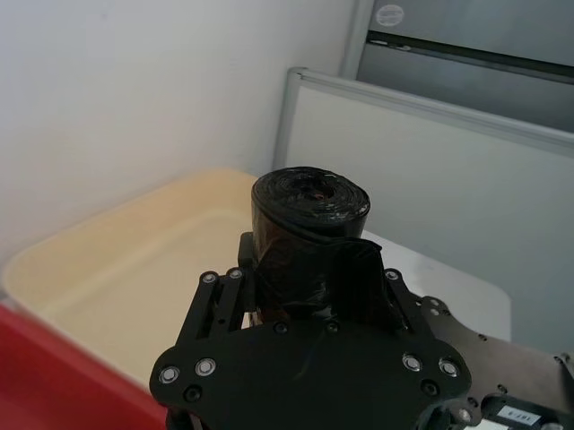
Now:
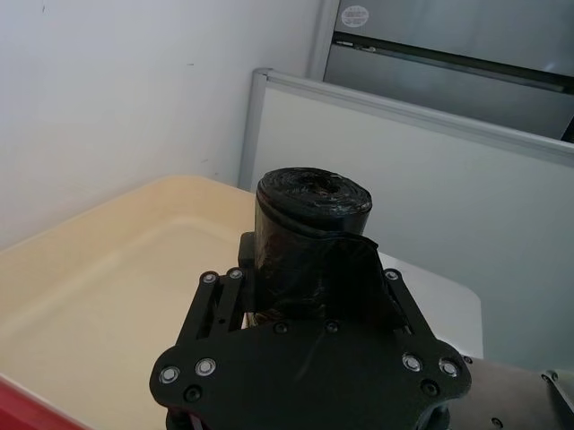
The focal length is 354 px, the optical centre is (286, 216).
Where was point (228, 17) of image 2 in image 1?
[266, 18]
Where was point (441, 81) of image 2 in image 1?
[478, 80]
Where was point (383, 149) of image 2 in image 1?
[415, 147]
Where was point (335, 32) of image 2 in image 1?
[370, 31]
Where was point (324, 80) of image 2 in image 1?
[356, 78]
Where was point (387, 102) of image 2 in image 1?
[421, 101]
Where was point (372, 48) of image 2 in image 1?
[406, 47]
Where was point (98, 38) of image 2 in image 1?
[148, 41]
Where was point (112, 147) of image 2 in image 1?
[156, 141]
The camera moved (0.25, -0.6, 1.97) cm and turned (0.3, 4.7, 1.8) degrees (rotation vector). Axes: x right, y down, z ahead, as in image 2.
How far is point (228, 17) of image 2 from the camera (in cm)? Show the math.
Match in image 1: (266, 18)
Lens distortion: small
Without the rotation = (266, 18) rotated by (-0.3, -4.7, -1.8) degrees = (231, 20)
Shift in x = 231 - 228 = 3 px, too small to triangulate
Depth by eye: about 54.4 cm
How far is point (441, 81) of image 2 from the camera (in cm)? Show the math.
Match in image 1: (478, 80)
Lens distortion: small
Without the rotation = (478, 80) rotated by (-0.3, -4.7, -1.8) degrees = (438, 82)
Shift in x = 438 - 441 = -3 px, too small to triangulate
Depth by eye: about 72.8 cm
